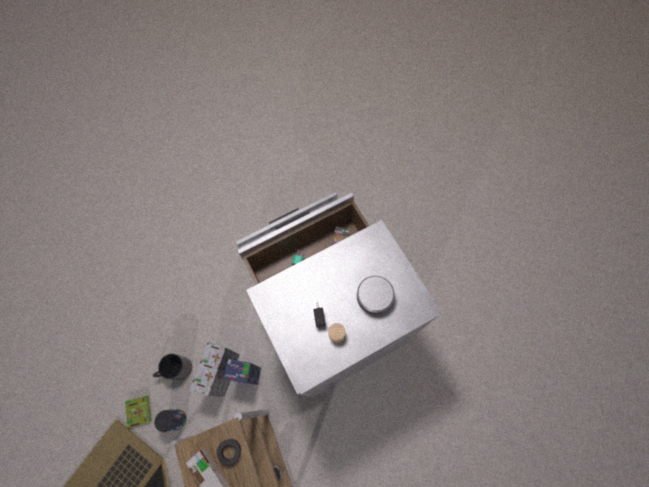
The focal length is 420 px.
[request] Between the box located at x=242, y=372 and the plug located at x=319, y=316, what's closest to the camera?
[reply] plug
[request] Length of the straight line joining the box located at x=242, y=372 and the spot at x=133, y=433 (metres)? Just the number.
[reply] 0.48
[request] How far from the camera would you say the cylinder located at x=337, y=332 is (metres)? Just the number.
[reply] 0.92
[request] From this vantage point, how far off is the spot at x=77, y=299 (metres)? Just the number.
[reply] 1.61
